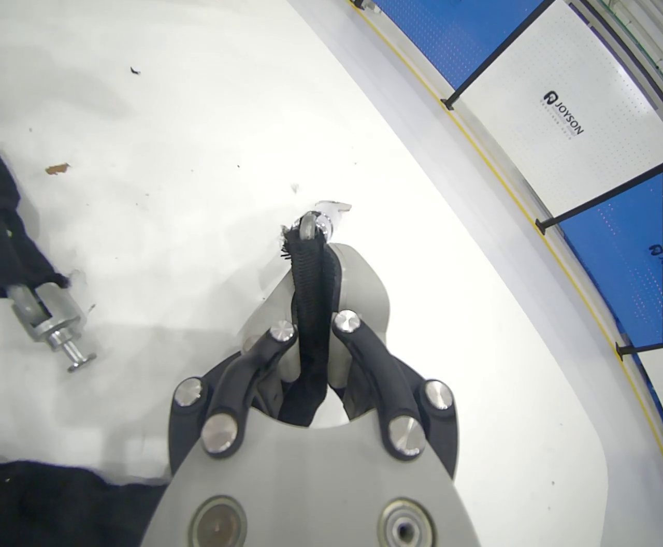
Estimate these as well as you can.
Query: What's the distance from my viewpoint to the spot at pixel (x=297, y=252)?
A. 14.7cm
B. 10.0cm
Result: B
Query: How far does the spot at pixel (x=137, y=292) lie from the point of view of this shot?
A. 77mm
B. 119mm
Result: B
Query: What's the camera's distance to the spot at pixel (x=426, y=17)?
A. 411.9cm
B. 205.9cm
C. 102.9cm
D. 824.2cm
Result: B
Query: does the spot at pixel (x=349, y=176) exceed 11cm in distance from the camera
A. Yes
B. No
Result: A
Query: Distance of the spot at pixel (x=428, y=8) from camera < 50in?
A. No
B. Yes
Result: A
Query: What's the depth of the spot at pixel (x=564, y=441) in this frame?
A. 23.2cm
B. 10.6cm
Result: A
